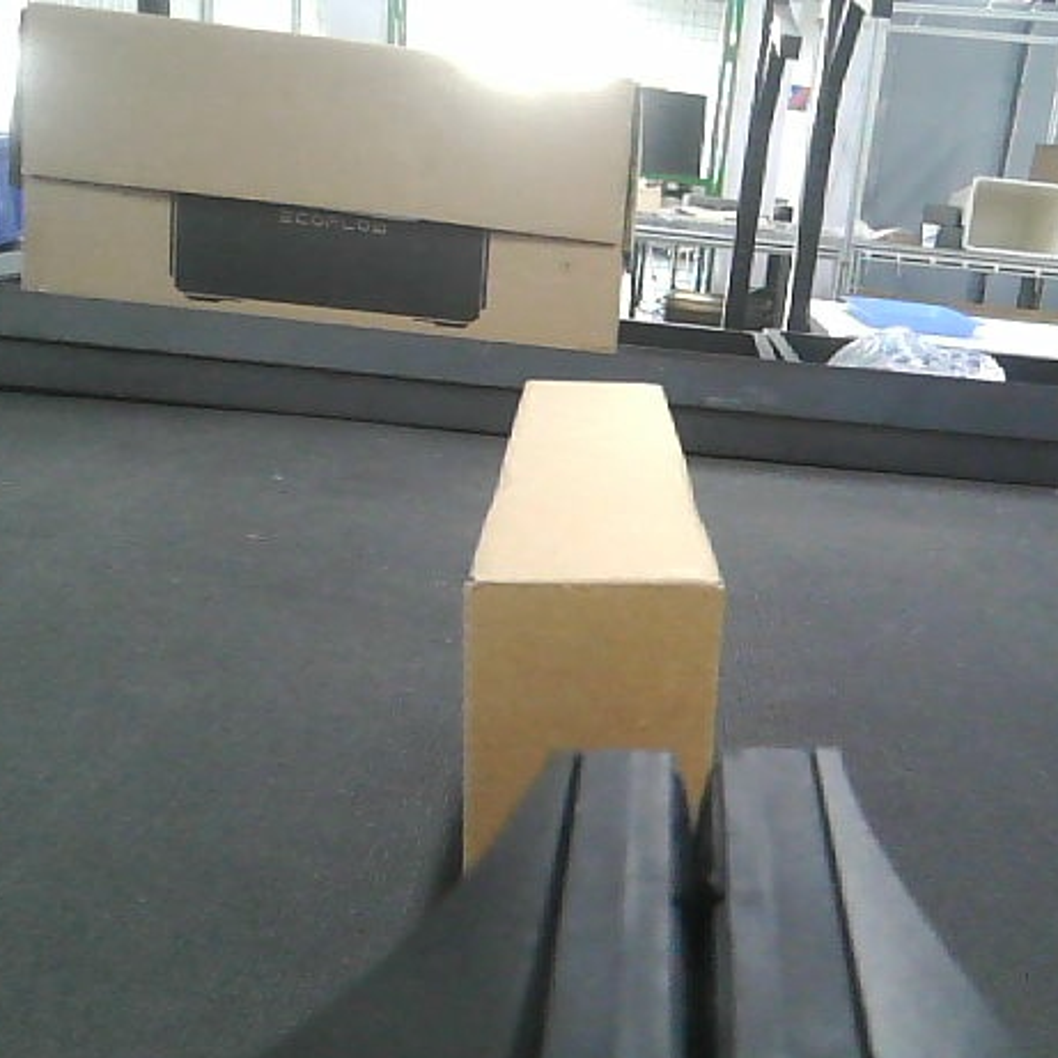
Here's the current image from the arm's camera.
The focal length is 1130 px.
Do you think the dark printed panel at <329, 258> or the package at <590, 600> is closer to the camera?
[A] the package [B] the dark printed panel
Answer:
A
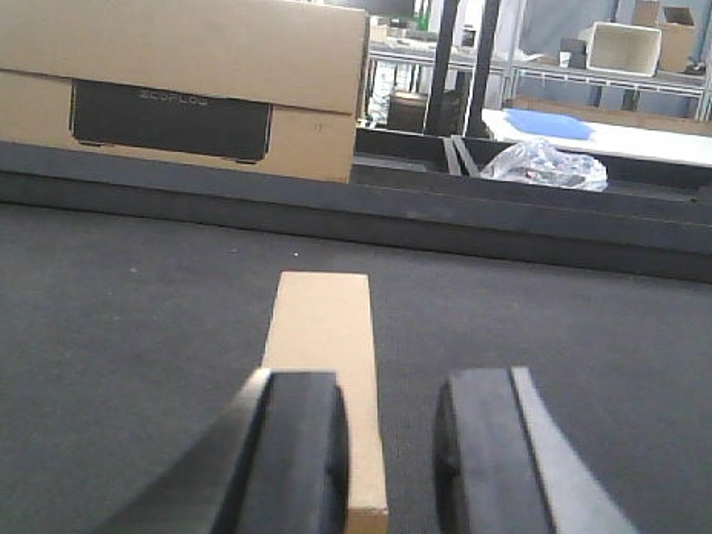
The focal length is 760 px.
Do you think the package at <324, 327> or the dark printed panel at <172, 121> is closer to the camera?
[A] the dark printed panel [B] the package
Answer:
B
